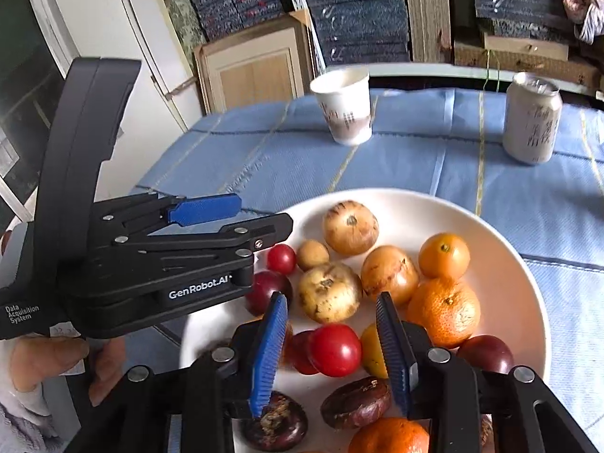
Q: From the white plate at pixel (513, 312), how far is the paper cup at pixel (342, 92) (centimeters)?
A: 27.5 centimeters.
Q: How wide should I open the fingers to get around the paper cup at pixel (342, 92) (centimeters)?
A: 5.8 centimeters.
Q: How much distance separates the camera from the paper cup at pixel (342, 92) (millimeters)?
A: 304 millimeters.
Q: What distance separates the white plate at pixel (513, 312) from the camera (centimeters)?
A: 16.2 centimeters.
